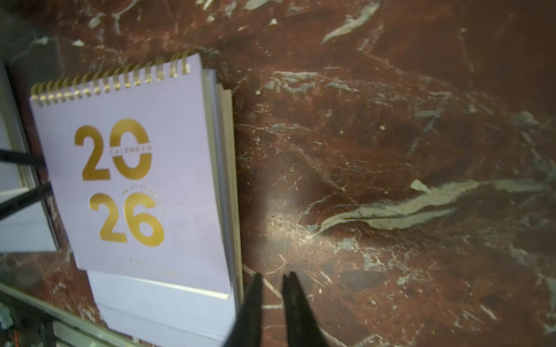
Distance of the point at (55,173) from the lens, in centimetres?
From the lens, the point at (55,173) is about 15.2 centimeters away.
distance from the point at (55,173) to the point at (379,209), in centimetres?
Straight-line distance, the point at (55,173) to the point at (379,209): 24.0 centimeters.
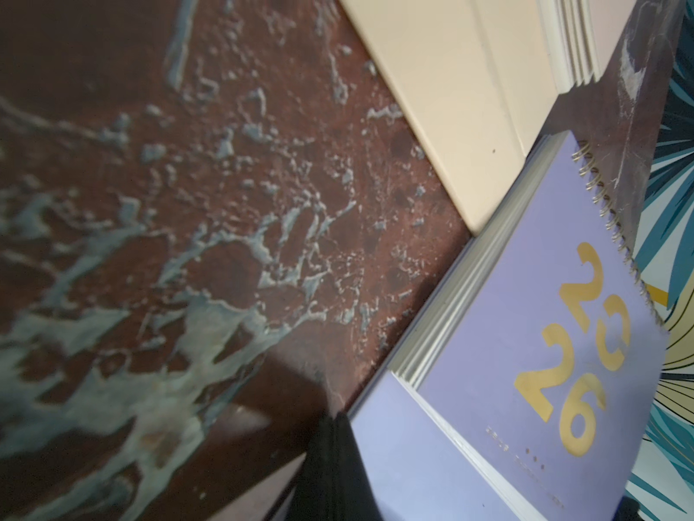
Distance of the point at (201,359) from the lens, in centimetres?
From the lens, the point at (201,359) is about 6.8 centimeters away.
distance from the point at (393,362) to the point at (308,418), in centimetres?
Straight-line distance, the point at (393,362) to the point at (308,418): 3.5 centimeters.
